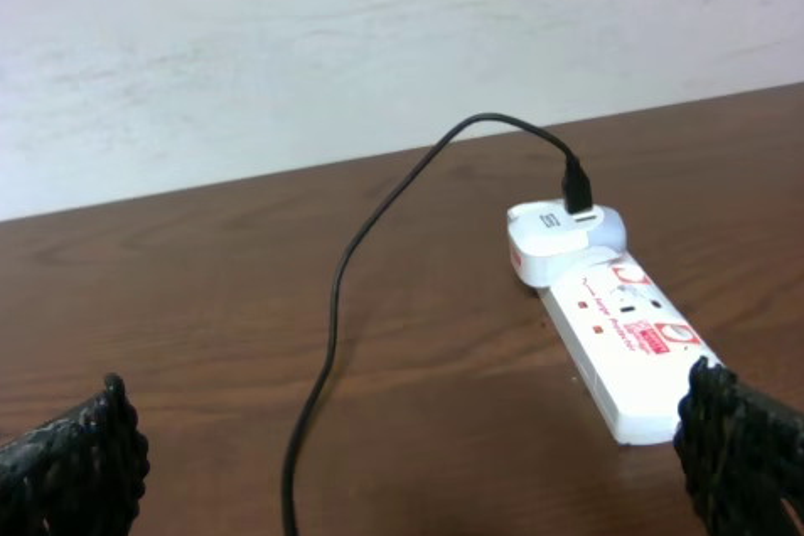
- How far is the strip at (624, 331) from the end of the gripper fingers in m?
= 0.239
